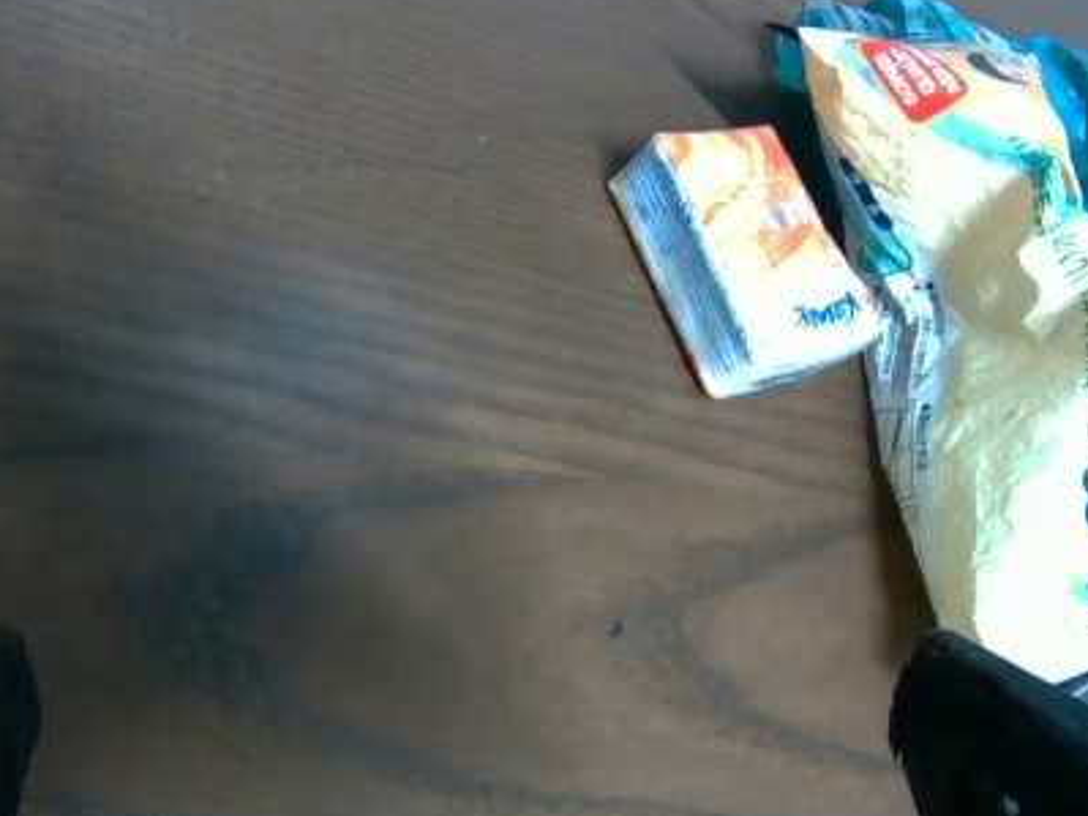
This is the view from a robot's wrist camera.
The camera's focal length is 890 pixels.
**Question:** If the image is split into two equal columns numbered 0 and 1 from the left, which holds the packet at (770, 307), column 1 or column 0?
**Answer:** column 1

**Question:** Suppose the picture is rotated 270 degrees counterclockwise. Is the snack bag at (1007, 364) then in the bottom or top half?
**Answer:** bottom

